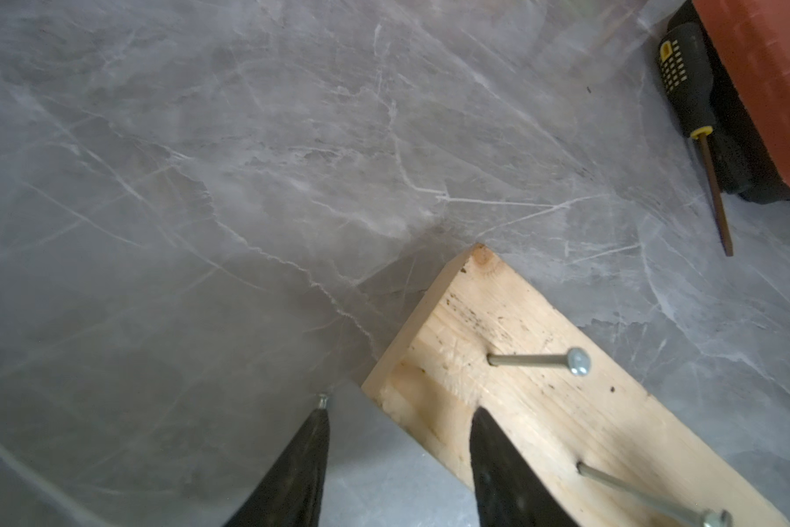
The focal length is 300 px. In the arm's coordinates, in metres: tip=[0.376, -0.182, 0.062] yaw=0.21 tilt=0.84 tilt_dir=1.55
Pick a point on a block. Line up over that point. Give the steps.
Block: pixel (526, 411)
Where the gripper would land: (391, 422)
Gap right in the picture: about 0.055 m
Gap up in the picture: about 0.002 m
Picture right, in the arm's axes = (cos(yaw), sin(yaw)) = (cos(0.21), sin(0.21)) = (0.978, 0.208)
Picture up, in the arm's axes = (-sin(yaw), cos(yaw)) = (-0.208, 0.978)
Move = gap right * picture right + gap up * picture up = 0.055 * (0.978, 0.208) + 0.002 * (-0.208, 0.978) = (0.053, 0.013) m
Goal = tip + move = (0.376, -0.182) + (0.053, 0.013) = (0.429, -0.169) m
Distance to move = sqrt(0.053^2 + 0.013^2) = 0.055 m
Already lined up (within 0.02 m)? 0.055 >= 0.02, so no
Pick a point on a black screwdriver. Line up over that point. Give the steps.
Black screwdriver: pixel (690, 77)
Where the gripper would land: (391, 422)
Gap right in the picture: about 0.258 m
Gap up in the picture: about 0.235 m
Picture right, in the arm's axes = (cos(yaw), sin(yaw)) = (cos(0.21), sin(0.21)) = (0.978, 0.208)
Picture up, in the arm's axes = (-sin(yaw), cos(yaw)) = (-0.208, 0.978)
Move = gap right * picture right + gap up * picture up = 0.258 * (0.978, 0.208) + 0.235 * (-0.208, 0.978) = (0.203, 0.283) m
Goal = tip + move = (0.376, -0.182) + (0.203, 0.283) = (0.579, 0.101) m
Distance to move = sqrt(0.203^2 + 0.283^2) = 0.348 m
Already lined up (within 0.02 m)? 0.348 >= 0.02, so no
